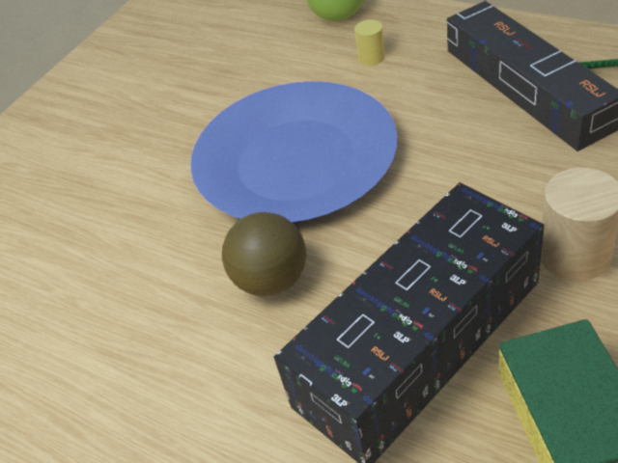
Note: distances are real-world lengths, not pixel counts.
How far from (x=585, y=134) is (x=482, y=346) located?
0.228m

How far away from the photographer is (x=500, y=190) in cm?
65.7

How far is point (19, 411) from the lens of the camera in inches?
22.87

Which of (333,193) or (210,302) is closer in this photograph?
(210,302)

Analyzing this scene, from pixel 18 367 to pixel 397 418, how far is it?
0.308m

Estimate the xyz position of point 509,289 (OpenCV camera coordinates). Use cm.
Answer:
(14.3, 4.2, 54.6)

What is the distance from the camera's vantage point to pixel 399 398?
489 mm

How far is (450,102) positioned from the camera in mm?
744

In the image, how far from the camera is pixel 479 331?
540 mm

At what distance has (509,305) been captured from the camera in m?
0.561

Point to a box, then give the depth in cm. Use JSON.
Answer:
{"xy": [410, 321], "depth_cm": 49.8}

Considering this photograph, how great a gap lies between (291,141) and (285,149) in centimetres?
1.2

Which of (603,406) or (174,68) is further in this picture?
(174,68)

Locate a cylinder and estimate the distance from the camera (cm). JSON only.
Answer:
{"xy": [579, 224], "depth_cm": 53.6}

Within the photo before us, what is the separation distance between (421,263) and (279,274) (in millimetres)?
112

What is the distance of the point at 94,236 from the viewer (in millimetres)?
696

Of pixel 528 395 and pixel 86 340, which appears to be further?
pixel 86 340

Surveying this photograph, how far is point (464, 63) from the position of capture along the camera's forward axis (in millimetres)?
778

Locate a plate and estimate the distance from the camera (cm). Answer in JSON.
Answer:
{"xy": [294, 150], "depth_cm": 72.6}

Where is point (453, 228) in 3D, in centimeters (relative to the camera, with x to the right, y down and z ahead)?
(10.3, -0.2, 54.6)
